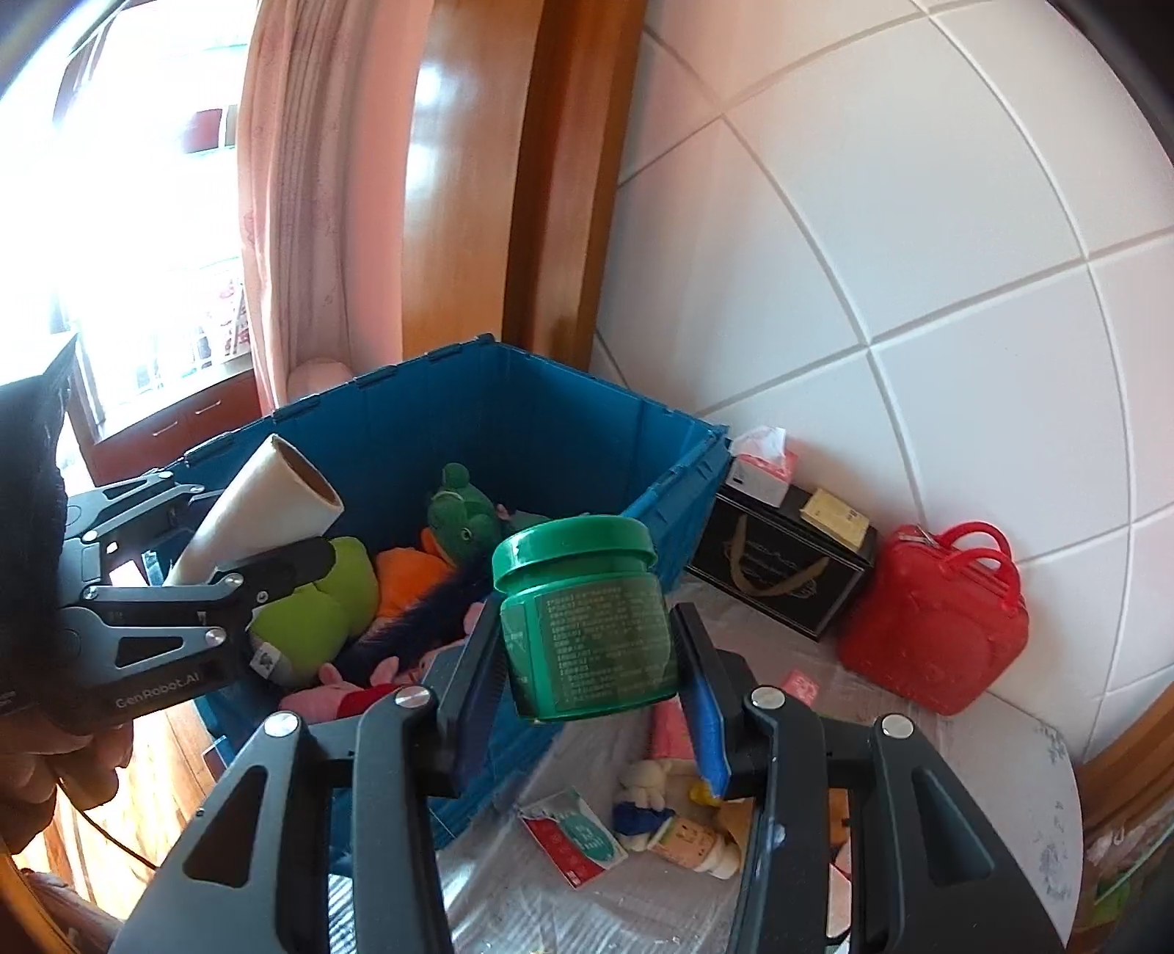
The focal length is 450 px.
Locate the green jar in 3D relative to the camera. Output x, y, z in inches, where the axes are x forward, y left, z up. (3.5, 0.0, -1.0)
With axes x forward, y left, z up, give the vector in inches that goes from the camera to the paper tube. (5.6, 4.6, -0.1)
